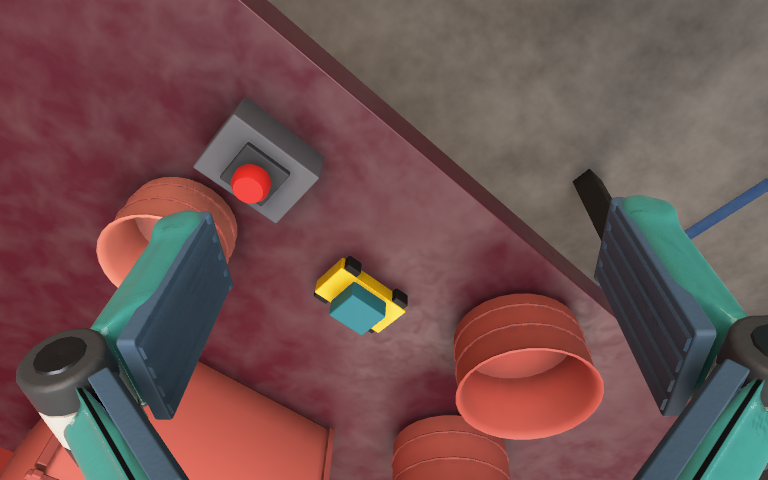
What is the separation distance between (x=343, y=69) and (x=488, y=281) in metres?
0.304

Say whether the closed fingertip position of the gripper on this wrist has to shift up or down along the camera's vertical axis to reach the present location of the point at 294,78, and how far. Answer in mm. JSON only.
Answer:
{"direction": "up", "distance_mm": 156}

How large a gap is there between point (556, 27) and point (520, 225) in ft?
2.435

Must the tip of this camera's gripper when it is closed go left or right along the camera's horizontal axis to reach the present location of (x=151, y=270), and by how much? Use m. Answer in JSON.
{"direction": "left", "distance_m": 0.055}

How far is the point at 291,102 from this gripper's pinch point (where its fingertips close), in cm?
42.5

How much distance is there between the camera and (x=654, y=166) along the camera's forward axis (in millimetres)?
1381

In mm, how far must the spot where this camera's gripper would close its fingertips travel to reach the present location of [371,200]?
458

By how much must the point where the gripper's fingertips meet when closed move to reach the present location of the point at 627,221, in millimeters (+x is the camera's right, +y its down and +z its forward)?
(48, -5, -19)

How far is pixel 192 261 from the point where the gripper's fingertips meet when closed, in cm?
5.2

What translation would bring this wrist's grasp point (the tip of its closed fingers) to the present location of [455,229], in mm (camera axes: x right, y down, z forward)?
(76, -13, 475)

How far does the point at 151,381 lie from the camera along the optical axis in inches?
4.08

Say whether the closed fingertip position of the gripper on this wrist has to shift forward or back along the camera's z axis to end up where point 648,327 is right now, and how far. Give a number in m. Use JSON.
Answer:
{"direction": "back", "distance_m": 0.027}

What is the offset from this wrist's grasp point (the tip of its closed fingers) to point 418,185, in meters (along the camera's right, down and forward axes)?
(0.031, -0.060, 0.442)

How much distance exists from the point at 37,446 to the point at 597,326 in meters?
0.720

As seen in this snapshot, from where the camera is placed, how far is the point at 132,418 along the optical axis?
0.275 feet

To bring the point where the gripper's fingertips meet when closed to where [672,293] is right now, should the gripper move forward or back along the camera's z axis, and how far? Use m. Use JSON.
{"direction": "back", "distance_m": 0.038}

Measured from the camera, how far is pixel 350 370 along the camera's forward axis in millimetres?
766

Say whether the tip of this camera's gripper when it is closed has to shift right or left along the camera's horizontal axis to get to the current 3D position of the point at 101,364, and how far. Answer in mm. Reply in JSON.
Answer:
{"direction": "left", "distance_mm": 56}

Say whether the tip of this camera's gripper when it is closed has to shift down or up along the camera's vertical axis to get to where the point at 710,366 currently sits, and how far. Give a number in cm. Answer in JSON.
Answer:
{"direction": "down", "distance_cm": 2.3}

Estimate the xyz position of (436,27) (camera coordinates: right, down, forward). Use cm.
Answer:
(11.8, -47.6, 119.4)
